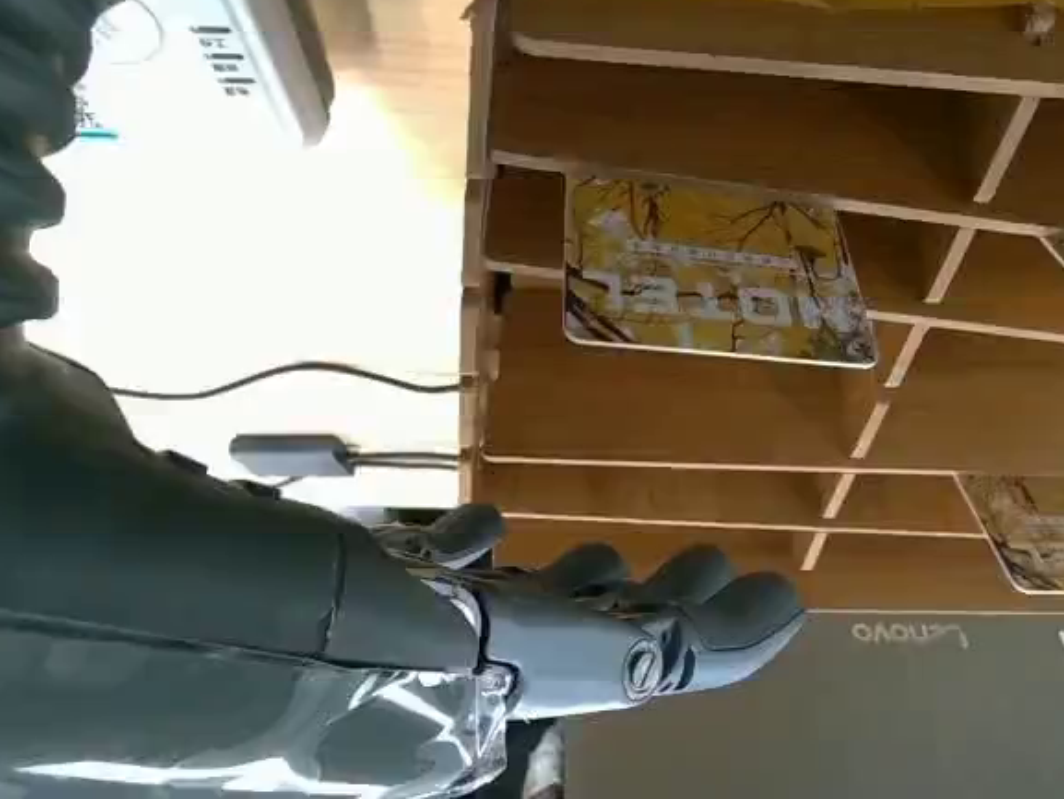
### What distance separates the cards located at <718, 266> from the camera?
The camera is 141 mm from the cards located at <718, 266>.

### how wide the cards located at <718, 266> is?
Roughly 53 mm.

